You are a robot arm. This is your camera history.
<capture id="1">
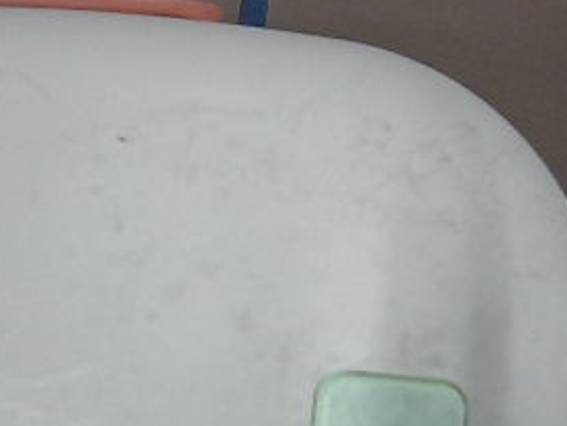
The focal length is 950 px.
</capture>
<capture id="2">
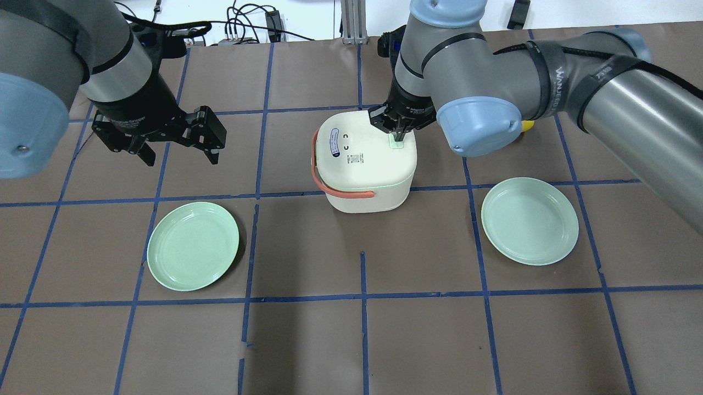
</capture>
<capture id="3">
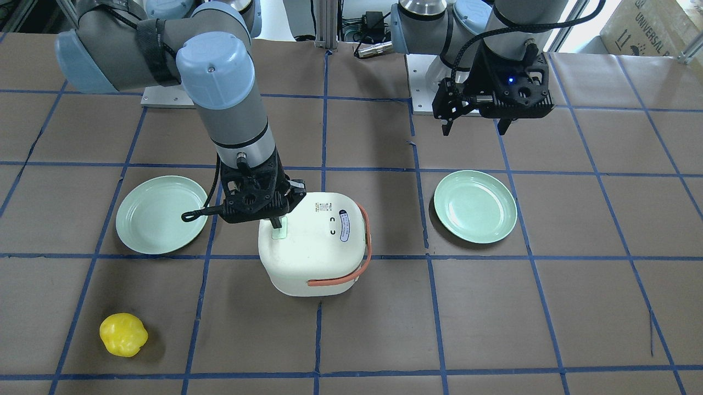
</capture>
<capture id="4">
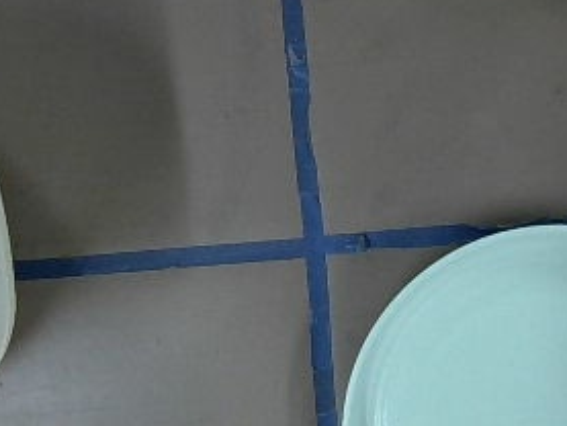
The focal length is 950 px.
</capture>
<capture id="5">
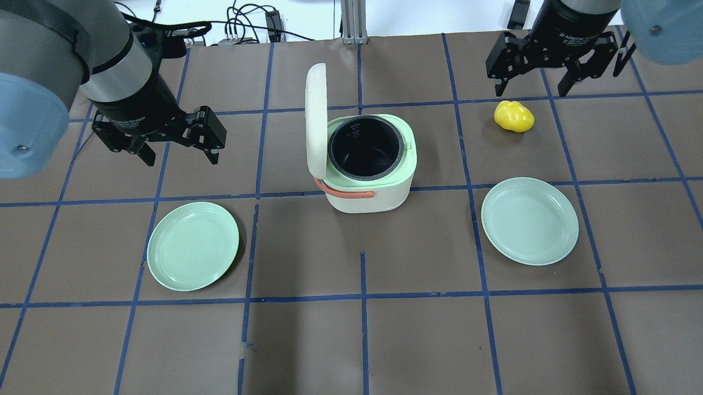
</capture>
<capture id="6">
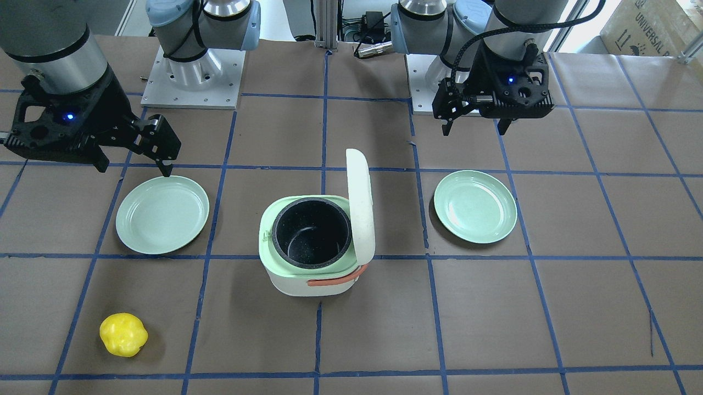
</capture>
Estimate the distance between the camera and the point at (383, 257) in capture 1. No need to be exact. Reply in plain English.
From where the picture was taken, the point at (383, 257) in capture 1 is about 160mm away.
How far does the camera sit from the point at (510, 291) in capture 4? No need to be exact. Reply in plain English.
In camera coordinates, the point at (510, 291) in capture 4 has a depth of 460mm.
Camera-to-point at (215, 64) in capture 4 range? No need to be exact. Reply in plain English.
From the look of it, the point at (215, 64) in capture 4 is 462mm from the camera.
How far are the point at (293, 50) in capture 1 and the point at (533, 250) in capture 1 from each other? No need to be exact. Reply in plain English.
Straight-line distance, the point at (293, 50) in capture 1 to the point at (533, 250) in capture 1: 56mm.
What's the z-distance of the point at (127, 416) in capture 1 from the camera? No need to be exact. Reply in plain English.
The point at (127, 416) in capture 1 has a depth from the camera of 165mm.
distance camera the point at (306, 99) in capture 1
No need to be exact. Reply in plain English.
The distance between the lens and the point at (306, 99) in capture 1 is 164mm.
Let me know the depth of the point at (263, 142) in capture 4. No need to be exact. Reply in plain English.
The point at (263, 142) in capture 4 has a depth from the camera of 466mm.
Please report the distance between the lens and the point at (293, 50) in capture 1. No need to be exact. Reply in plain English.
The point at (293, 50) in capture 1 has a depth from the camera of 172mm.
